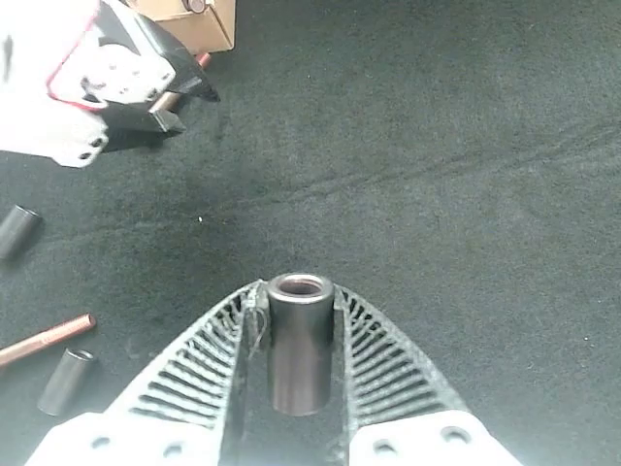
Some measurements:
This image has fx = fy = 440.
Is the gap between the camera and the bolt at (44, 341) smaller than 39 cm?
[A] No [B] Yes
[B]
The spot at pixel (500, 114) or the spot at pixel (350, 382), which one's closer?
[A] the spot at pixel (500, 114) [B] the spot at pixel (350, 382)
[B]
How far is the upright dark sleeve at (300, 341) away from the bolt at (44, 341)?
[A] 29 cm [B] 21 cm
[B]
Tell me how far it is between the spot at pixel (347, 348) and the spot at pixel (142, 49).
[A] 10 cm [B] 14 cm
[B]
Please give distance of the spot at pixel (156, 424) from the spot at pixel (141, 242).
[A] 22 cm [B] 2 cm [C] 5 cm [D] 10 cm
[A]
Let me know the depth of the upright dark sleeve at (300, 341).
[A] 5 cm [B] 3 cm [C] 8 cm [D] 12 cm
[D]
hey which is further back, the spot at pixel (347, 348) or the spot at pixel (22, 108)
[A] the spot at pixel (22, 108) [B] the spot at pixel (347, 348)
[A]
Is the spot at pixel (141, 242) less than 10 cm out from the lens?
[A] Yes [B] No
[B]
